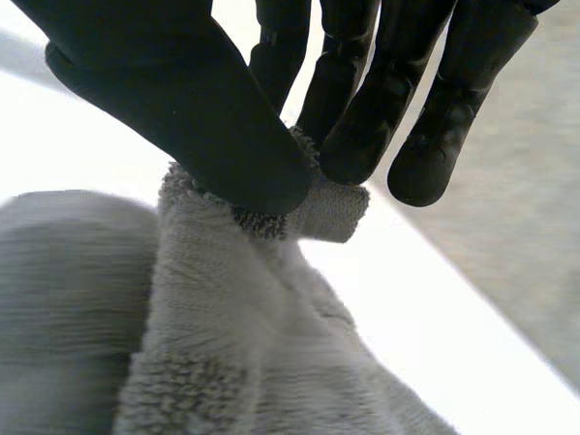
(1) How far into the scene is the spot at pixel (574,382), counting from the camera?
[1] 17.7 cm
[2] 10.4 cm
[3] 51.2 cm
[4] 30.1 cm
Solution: 3
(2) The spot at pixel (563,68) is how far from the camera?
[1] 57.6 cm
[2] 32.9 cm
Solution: 1
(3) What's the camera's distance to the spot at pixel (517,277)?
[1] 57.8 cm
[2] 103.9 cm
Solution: 1
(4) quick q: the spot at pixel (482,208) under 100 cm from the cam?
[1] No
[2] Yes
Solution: 2
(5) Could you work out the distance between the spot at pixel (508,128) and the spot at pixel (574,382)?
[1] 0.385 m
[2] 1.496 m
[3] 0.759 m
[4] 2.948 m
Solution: 1
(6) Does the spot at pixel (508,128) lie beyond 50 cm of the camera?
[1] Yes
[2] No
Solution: 1
